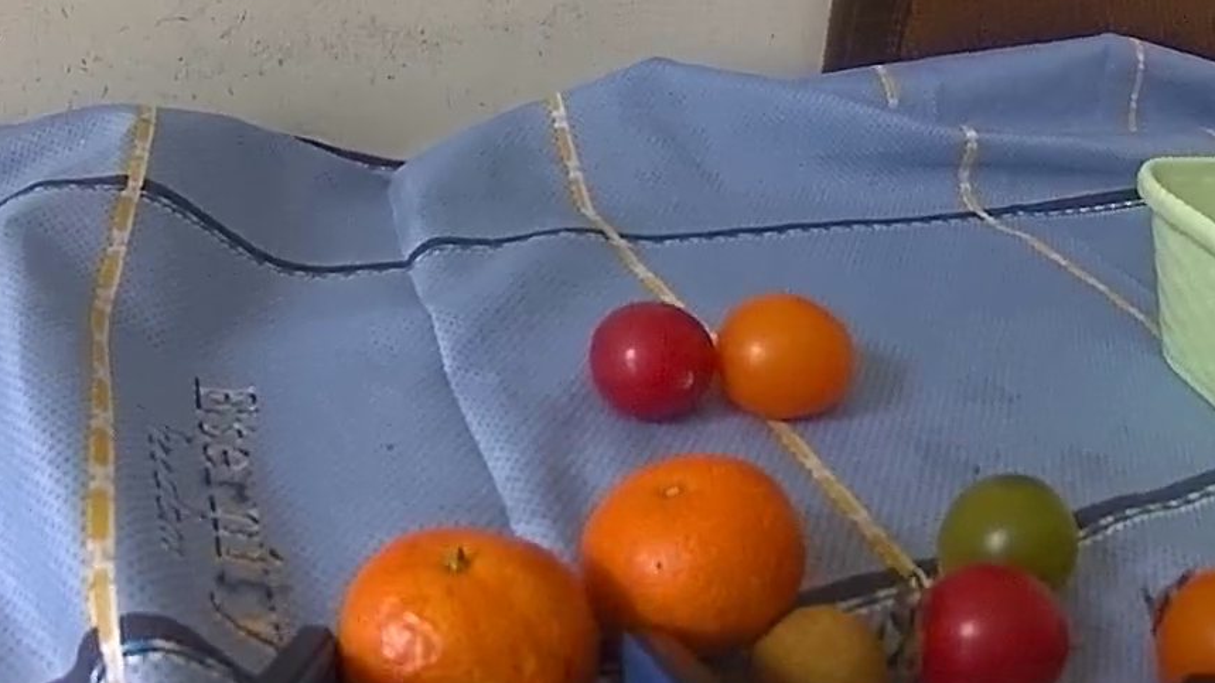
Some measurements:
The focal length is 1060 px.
[request] With the gripper opened to 70 mm, will the red tomato seen at (648,349) fit between the fingers?
[reply] Yes.
[request] the depth at the cloth seen at (120,388)? I need it in mm.
[reply] 211 mm from the camera.
